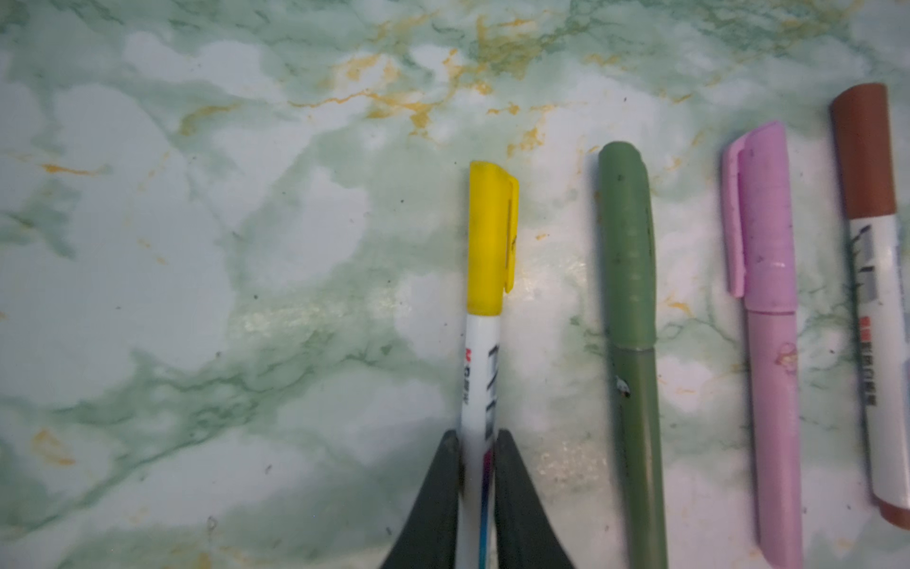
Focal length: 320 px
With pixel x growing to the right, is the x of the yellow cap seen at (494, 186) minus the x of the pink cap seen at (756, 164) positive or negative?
negative
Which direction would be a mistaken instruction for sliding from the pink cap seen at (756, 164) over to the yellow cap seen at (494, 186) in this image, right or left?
right
